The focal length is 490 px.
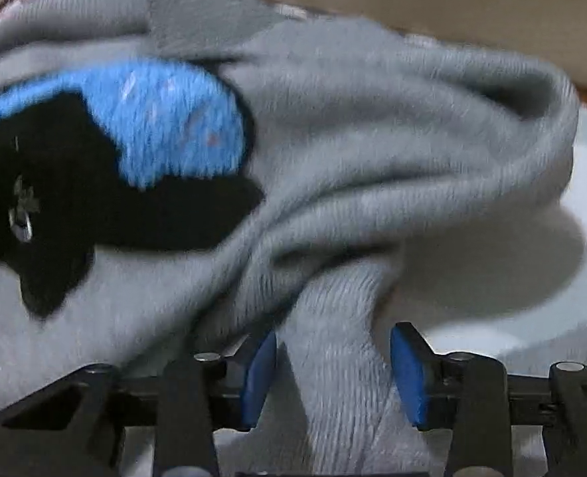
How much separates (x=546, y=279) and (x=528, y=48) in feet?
0.517

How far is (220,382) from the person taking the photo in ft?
0.321

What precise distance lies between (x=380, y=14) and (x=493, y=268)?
20.4 centimetres

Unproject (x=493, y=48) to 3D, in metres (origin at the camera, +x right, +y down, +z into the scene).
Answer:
(0.129, -0.124, 0.286)

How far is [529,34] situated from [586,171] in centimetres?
9.5

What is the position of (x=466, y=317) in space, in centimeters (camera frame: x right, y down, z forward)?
(7.3, 3.4, 19.9)

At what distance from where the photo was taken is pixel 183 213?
0.490ft

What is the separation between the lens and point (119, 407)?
86mm

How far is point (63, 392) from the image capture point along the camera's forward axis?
84 millimetres

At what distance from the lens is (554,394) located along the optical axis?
0.262ft

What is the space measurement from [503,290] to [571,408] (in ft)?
0.458

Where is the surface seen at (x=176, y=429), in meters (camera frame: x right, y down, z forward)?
(-0.018, 0.029, 0.071)

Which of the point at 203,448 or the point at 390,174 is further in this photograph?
the point at 390,174

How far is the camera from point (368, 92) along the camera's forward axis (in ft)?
0.466

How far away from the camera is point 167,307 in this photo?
14.0 cm

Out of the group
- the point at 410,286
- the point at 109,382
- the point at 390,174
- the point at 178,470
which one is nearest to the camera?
the point at 178,470

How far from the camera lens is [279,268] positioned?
0.468ft

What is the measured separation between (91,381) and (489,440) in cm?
7.1

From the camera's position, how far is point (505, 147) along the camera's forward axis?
5.28 inches

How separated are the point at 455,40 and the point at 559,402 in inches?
11.17

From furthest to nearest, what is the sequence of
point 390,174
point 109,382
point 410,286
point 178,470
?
point 410,286 → point 390,174 → point 109,382 → point 178,470

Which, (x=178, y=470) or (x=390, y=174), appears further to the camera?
(x=390, y=174)

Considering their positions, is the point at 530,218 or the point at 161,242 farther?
the point at 530,218
